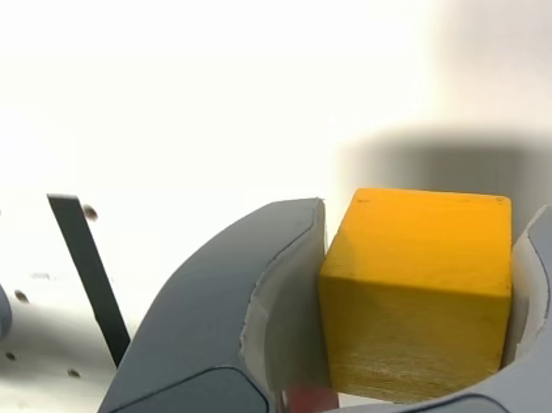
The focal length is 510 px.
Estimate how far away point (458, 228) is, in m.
0.11
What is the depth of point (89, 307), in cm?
32.1
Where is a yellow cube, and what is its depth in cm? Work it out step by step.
Location: (416, 267)
Edge pixels: (320, 290), (509, 302)
Span in pixels = √((509 - 320)² + (302 - 290)²) = 189 px
Actual span ≈ 3.8 cm
Distance = focal length · actual span / span in pixels = 510 · 3.8 / 189 = 10.3 cm
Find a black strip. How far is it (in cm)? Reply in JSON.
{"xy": [68, 211], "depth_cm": 28.0}
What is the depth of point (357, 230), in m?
0.12
